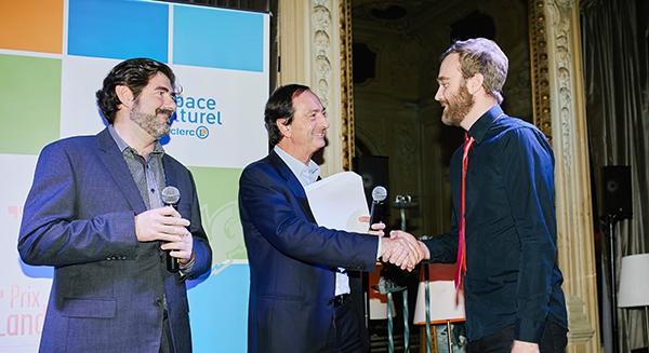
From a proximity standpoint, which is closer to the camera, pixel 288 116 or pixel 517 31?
pixel 288 116

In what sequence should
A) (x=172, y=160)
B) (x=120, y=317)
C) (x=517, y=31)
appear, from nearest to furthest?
(x=120, y=317) < (x=172, y=160) < (x=517, y=31)

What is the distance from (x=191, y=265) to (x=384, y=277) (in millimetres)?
1772

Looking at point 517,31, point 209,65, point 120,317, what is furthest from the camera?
point 517,31

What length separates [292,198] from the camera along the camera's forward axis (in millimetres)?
2533

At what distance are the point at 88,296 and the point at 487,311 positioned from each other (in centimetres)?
138

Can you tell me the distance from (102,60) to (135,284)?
1.32m

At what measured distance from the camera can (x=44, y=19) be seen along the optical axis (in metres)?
2.91

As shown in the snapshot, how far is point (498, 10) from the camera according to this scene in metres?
8.11

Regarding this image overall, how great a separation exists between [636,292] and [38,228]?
170 inches

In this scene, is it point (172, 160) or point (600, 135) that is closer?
point (172, 160)

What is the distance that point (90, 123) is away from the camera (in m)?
2.90

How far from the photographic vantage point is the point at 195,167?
3051mm

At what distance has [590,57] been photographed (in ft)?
17.7

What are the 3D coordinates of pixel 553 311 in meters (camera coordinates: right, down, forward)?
(0.75, 0.44, 1.94)

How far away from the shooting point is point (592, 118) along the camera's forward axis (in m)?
5.46

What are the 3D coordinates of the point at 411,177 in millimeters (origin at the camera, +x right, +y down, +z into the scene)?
(1545, 19, 10562)

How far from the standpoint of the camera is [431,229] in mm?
10258

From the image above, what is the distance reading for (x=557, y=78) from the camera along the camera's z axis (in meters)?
4.85

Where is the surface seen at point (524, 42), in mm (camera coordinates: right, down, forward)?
(2545, -1710, 7590)

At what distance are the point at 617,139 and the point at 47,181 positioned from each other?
4.94 meters

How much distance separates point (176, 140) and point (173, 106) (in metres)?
0.52

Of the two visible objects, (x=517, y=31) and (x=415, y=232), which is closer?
(x=517, y=31)
